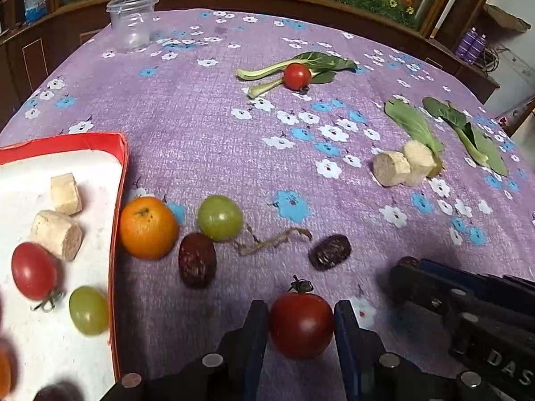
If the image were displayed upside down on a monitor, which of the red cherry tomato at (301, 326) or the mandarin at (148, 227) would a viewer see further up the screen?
The red cherry tomato

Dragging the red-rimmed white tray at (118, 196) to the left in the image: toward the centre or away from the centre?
Away from the centre

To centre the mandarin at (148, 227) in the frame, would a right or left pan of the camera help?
Left

